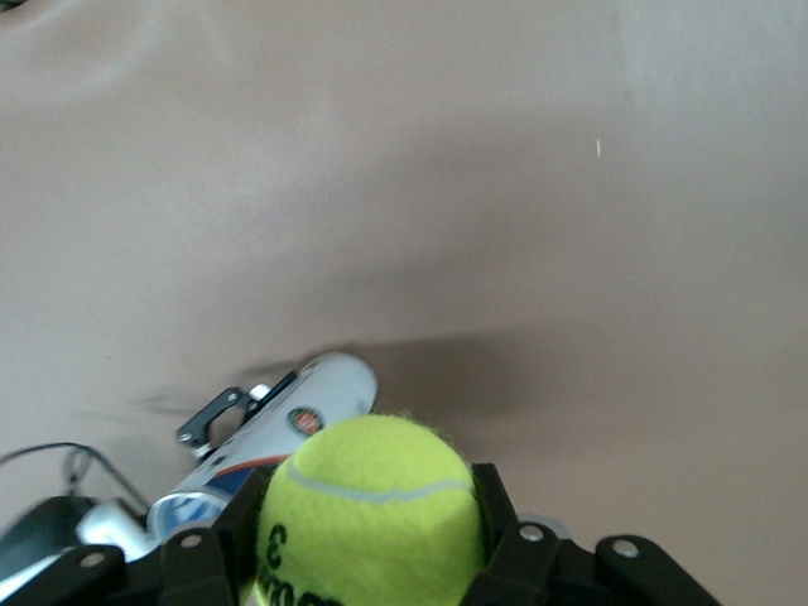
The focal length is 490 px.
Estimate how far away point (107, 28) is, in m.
0.404
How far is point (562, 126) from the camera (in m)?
0.333
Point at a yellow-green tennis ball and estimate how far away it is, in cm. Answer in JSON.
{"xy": [369, 523], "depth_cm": 10.7}
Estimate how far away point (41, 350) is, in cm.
58.8
